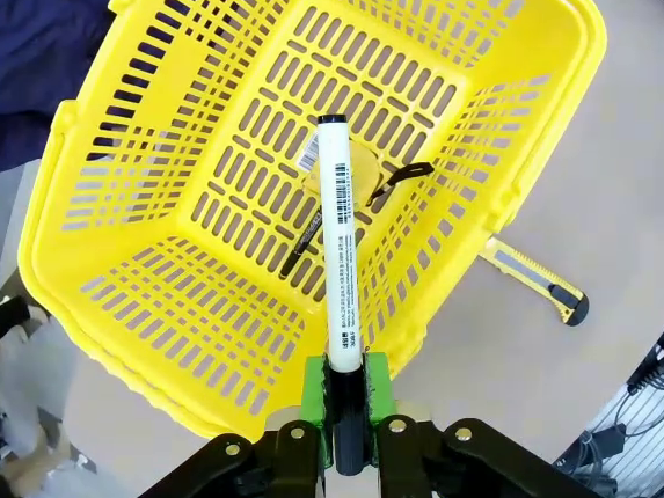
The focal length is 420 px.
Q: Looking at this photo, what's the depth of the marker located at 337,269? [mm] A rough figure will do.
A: 129 millimeters
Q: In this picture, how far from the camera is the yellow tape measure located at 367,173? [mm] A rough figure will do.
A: 364 millimeters
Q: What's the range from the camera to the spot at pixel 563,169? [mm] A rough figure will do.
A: 363 millimeters
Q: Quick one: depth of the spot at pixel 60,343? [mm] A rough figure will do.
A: 1581 millimeters
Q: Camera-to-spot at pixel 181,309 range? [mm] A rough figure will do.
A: 322 millimeters
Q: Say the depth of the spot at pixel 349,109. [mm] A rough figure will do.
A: 377 millimeters
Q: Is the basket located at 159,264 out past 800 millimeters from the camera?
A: no
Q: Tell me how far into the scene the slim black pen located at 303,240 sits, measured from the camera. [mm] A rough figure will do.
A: 395 millimeters
